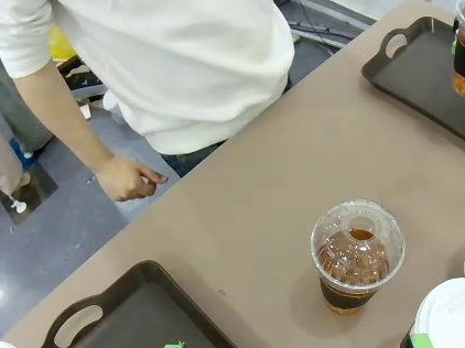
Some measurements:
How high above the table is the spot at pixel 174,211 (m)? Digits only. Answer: 0.000
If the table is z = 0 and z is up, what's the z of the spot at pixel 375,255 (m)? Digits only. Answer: 0.136
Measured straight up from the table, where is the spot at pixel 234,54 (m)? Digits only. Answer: 0.119
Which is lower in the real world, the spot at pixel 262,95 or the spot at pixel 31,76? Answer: spot at pixel 262,95
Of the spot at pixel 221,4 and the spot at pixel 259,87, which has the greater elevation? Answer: spot at pixel 221,4
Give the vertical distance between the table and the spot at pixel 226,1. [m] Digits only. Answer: 0.206
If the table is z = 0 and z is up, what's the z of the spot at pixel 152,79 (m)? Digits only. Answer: 0.129
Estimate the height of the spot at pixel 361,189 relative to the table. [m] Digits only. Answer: 0.000
